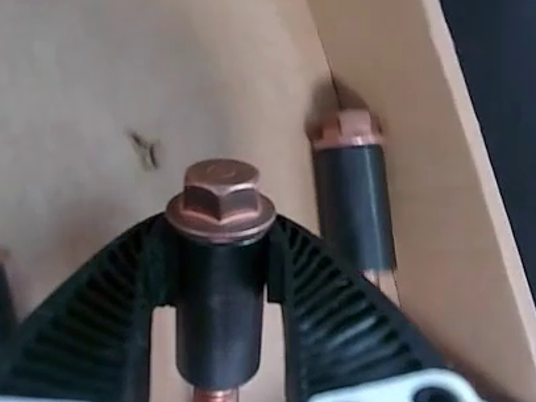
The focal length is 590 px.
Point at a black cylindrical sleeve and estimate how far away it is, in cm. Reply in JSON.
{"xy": [219, 299], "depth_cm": 11.3}
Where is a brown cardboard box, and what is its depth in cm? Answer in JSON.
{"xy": [399, 69], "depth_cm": 16.6}
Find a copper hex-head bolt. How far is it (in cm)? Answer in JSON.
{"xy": [219, 199], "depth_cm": 11.0}
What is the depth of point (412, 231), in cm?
17.7
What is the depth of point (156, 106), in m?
0.153
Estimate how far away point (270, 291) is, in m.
0.116
